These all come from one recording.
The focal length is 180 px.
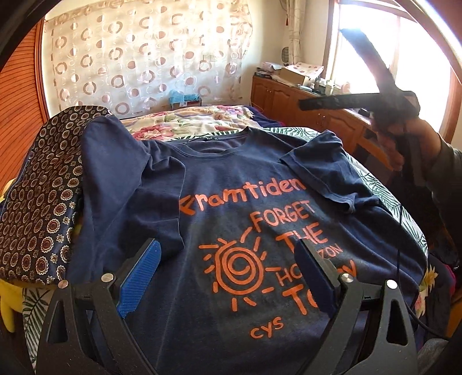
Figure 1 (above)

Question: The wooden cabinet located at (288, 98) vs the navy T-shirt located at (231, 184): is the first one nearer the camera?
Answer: No

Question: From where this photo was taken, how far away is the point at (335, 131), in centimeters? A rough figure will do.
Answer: 119 centimeters

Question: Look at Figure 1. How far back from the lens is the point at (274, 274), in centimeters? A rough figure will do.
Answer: 16 centimeters

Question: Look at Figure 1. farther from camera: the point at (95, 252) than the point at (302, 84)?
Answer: No

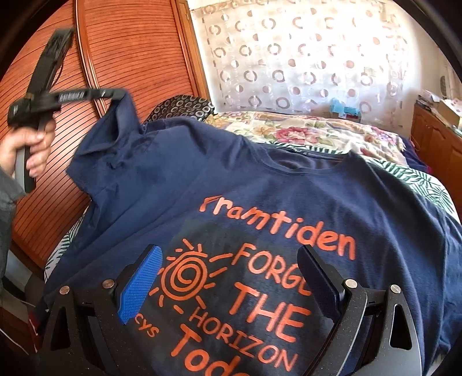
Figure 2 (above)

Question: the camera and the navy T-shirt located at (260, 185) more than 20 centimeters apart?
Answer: Yes

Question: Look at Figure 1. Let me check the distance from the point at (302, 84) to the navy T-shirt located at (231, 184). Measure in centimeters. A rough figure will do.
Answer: 171 centimeters

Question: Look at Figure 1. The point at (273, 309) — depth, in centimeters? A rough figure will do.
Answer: 13 centimeters

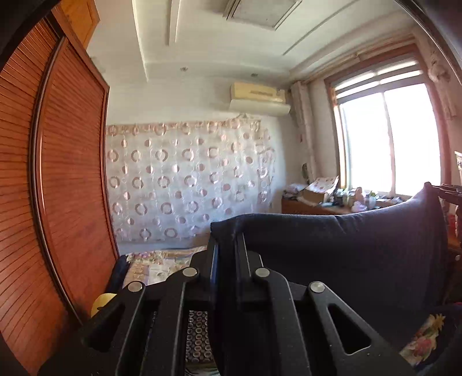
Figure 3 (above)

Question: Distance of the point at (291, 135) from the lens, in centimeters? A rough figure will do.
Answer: 244 centimeters

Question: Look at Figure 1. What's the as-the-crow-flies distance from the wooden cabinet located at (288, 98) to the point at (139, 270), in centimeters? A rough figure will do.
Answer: 187 centimeters

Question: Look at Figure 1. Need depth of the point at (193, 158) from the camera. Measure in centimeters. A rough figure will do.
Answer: 27 centimeters

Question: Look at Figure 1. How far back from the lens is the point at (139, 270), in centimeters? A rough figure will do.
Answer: 8 centimeters

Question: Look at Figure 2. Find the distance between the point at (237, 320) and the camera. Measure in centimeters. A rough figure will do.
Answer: 13 centimeters

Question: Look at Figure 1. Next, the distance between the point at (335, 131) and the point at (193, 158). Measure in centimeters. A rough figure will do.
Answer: 139 centimeters

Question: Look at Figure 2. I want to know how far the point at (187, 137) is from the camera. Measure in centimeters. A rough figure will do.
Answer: 32 centimeters

